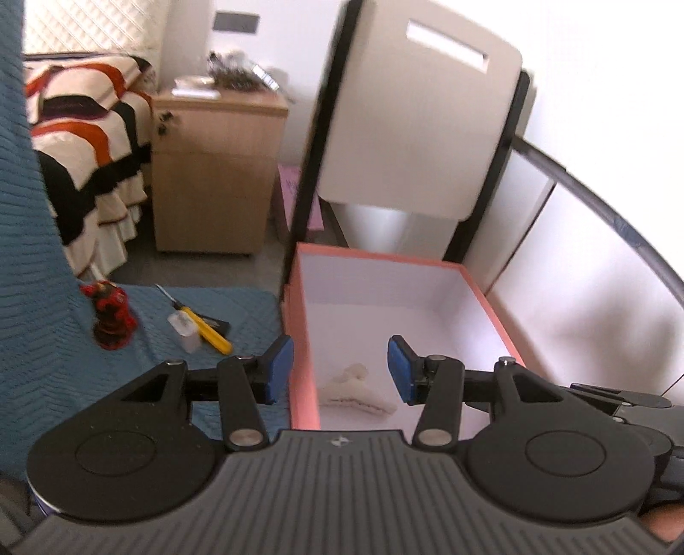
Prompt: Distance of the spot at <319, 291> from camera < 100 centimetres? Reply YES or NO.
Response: YES

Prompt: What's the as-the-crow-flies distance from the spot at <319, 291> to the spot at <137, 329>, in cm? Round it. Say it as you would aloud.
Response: thirty-two centimetres

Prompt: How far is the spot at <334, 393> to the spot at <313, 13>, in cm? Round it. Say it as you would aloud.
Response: one hundred forty-one centimetres

